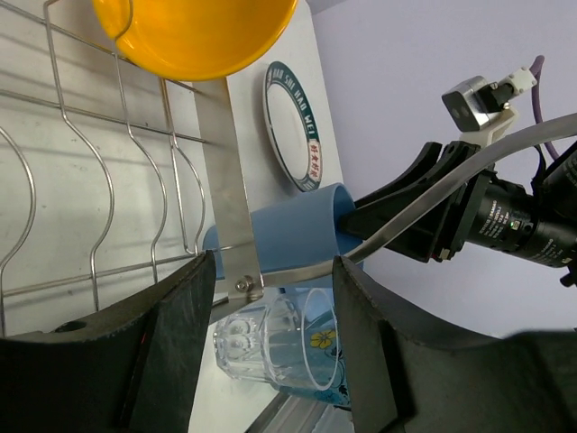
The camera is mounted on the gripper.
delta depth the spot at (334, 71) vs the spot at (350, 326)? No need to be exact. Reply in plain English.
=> The distance from the camera to the spot at (334, 71) exceeds that to the spot at (350, 326) by 765 mm.
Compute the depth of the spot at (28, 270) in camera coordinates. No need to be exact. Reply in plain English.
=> From the lens, the spot at (28, 270) is about 184 mm away.
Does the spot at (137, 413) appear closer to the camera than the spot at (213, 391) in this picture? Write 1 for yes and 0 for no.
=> 1
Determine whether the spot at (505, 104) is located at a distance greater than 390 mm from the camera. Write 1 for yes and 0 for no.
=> 0
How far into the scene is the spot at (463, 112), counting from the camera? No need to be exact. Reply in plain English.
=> The camera sees the spot at (463, 112) at a depth of 295 mm.
